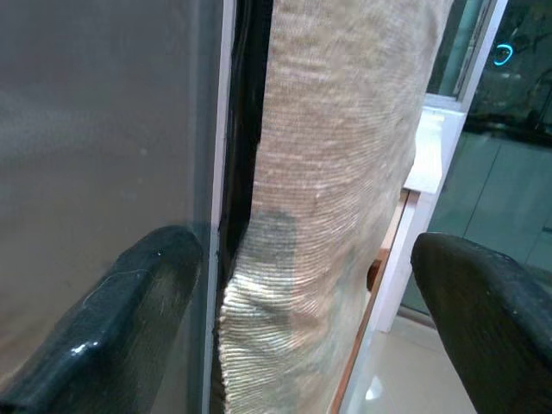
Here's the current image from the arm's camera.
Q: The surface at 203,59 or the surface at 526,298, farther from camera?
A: the surface at 203,59
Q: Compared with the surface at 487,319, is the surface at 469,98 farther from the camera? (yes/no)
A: yes
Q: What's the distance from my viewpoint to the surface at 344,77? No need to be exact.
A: 10 centimeters
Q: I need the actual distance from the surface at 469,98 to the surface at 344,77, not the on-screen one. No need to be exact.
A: 100 centimeters
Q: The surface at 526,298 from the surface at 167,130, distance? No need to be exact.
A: 10 centimeters
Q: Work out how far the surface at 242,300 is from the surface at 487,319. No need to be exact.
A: 7 centimeters
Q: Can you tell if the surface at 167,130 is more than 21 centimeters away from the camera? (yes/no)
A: no
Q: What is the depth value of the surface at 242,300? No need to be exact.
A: 12 centimeters
